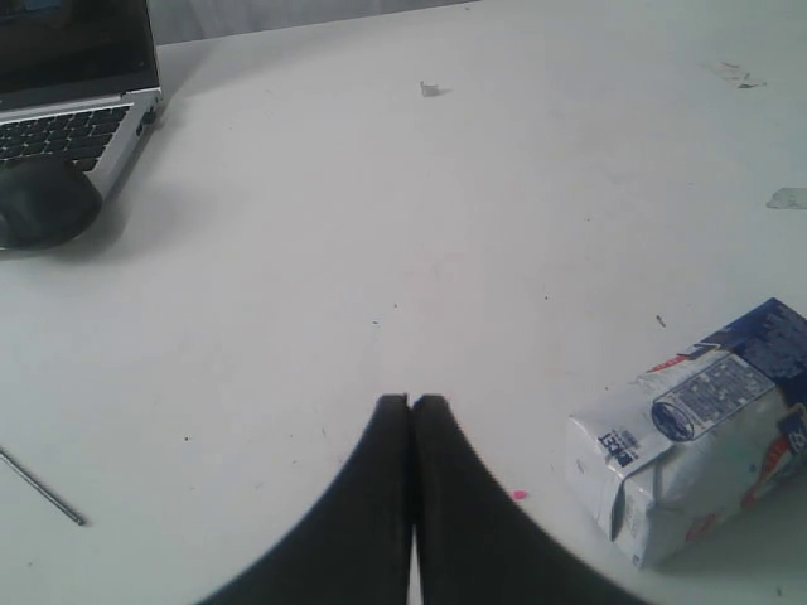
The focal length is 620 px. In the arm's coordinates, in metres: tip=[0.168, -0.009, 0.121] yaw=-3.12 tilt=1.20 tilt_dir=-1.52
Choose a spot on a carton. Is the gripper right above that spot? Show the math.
Carton: at (708, 436)
Going straight down, the gripper lands: below the image
Error right in the image: about 0.086 m
Error up in the image: about 0.041 m
Image right, in the arm's axes = (cos(yaw), sin(yaw)) = (cos(-3.12), sin(-3.12)) = (-1.000, -0.022)
Image up, in the arm's axes = (-sin(yaw), cos(yaw)) = (0.022, -1.000)
Move = error right * image right + error up * image up = 0.086 * (-1.000, -0.022) + 0.041 * (0.022, -1.000) = (-0.085, -0.043) m
New position = tip + move = (0.168, -0.009) + (-0.085, -0.043) = (0.083, -0.052) m
Length of the move = sqrt((-0.085)^2 + (-0.043)^2) = 0.095 m
Lined up (within 0.02 m)? 0.095 >= 0.02, so no
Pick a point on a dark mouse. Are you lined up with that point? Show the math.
Dark mouse: at (43, 203)
Going straight down, the gripper lands: below the image
Error right in the image: about -0.237 m
Error up in the image: about 0.254 m
Image right, in the arm's axes = (cos(yaw), sin(yaw)) = (cos(-3.12), sin(-3.12)) = (-1.000, -0.022)
Image up, in the arm's axes = (-sin(yaw), cos(yaw)) = (0.022, -1.000)
Move = error right * image right + error up * image up = -0.237 * (-1.000, -0.022) + 0.254 * (0.022, -1.000) = (0.243, -0.249) m
New position = tip + move = (0.168, -0.009) + (0.243, -0.249) = (0.411, -0.258) m
Length of the move = sqrt(0.243^2 + (-0.249)^2) = 0.348 m
Lined up (within 0.02 m)? 0.348 >= 0.02, so no
